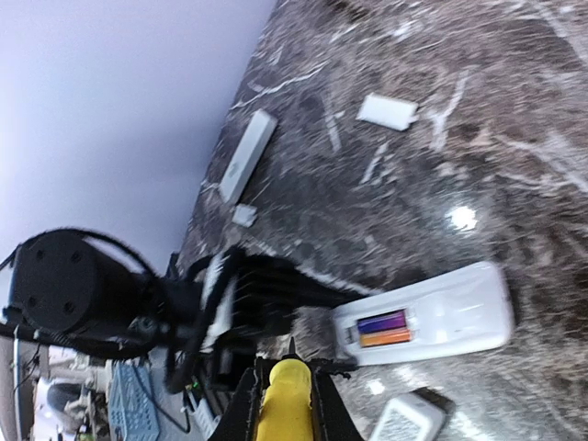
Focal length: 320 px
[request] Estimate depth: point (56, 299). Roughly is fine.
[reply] about 13 cm
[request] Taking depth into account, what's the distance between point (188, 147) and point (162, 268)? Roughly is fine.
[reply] about 28 cm
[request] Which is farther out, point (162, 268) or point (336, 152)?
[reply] point (162, 268)
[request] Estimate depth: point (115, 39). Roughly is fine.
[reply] about 48 cm
